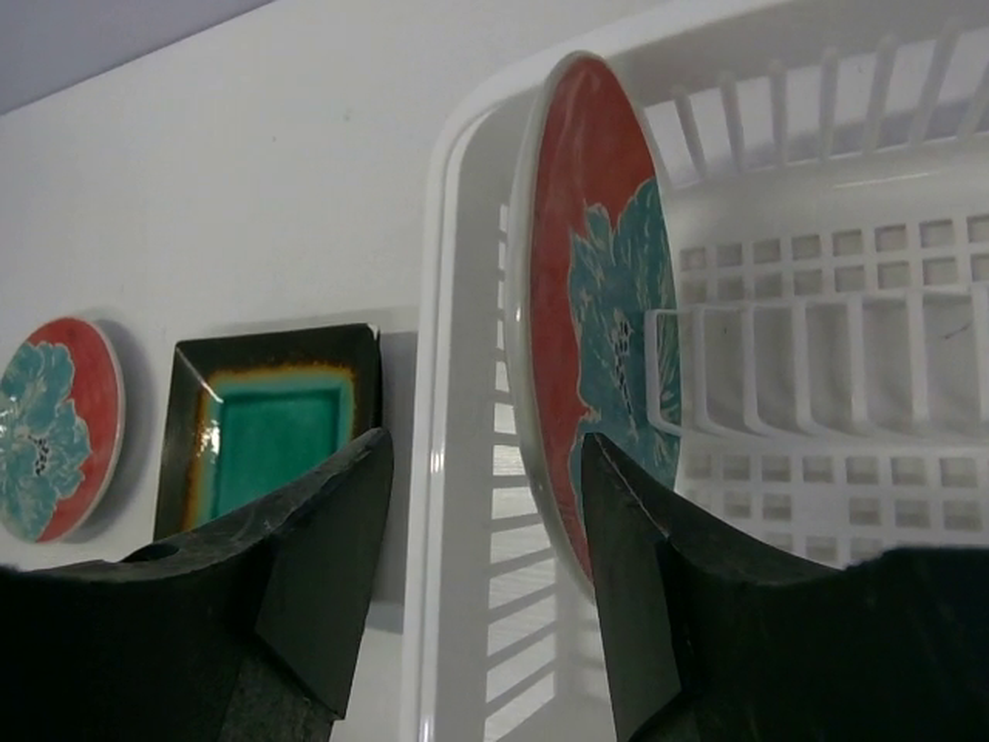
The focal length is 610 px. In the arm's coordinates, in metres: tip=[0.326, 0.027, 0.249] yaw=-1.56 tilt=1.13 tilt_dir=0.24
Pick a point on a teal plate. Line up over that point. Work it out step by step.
Teal plate: pixel (263, 405)
Spot straight below the gripper: (515, 449)
Offset right in the image ≈ -0.296 m
Offset up in the image ≈ 0.052 m
Image right, in the arm's axes = (cos(yaw), sin(yaw)) = (cos(-1.56), sin(-1.56)) = (0.011, -1.000)
Image up, in the arm's axes = (-sin(yaw), cos(yaw)) = (1.000, 0.011)
Move = offset right × image right + offset up × image up = -0.296 × (0.011, -1.000) + 0.052 × (1.000, 0.011) = (0.049, 0.297) m
Target = tip + move = (0.326, 0.027) + (0.049, 0.297) = (0.375, 0.324) m
Length of the move = √(0.049² + 0.297²) = 0.301 m
Lined up before moving (within 0.02 m)? 0.301 ≥ 0.02, so no
